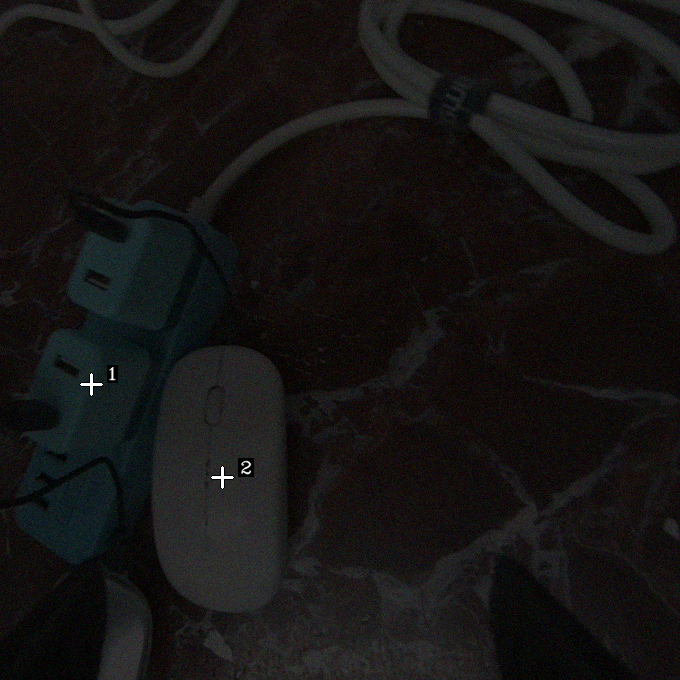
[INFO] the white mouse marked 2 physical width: 5.9 centimetres.
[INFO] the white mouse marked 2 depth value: 19.5 centimetres.
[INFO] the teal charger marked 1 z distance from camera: 17.4 centimetres.
